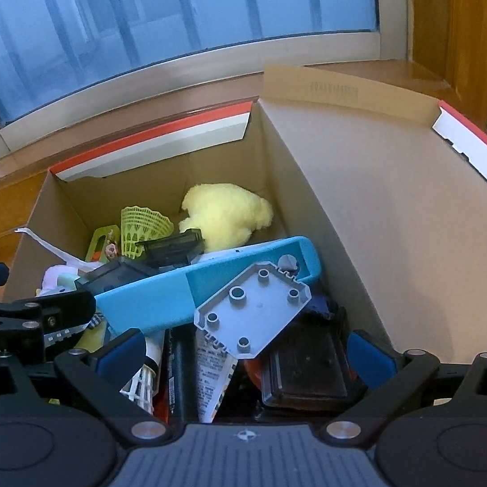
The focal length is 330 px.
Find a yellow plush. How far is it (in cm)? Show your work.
Pixel: (227, 213)
Endpoints: (185, 218), (272, 216)
Apparent size = sqrt((272 - 185)^2 + (218 - 216)^2) = 87 px
True size: about 9.1 cm
Depth = focal length * true size / apparent size = 330 * 9.1 / 87 = 34.5 cm
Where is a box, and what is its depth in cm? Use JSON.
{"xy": [445, 253], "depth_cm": 18.6}
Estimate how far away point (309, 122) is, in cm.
29.0
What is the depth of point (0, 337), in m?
0.09
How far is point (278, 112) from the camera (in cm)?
29.8
